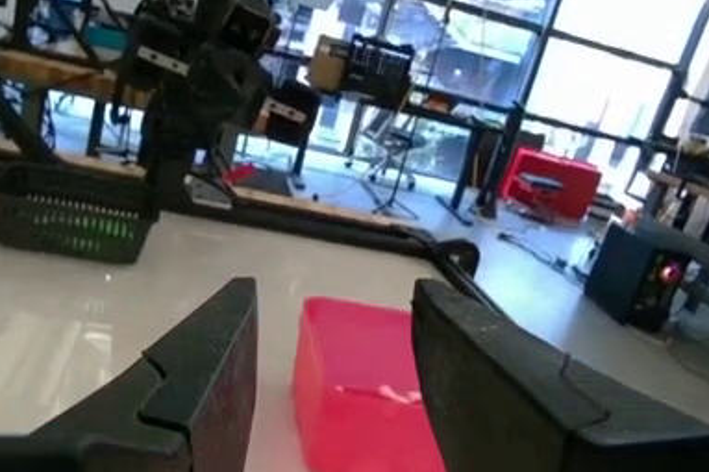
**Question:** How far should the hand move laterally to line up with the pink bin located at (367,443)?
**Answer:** 31 mm right

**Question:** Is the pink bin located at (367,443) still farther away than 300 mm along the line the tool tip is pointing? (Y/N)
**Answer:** N

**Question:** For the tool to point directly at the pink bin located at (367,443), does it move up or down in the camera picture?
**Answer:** down

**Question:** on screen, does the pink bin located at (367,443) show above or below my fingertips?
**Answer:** below

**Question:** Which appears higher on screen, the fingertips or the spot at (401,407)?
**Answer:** the fingertips

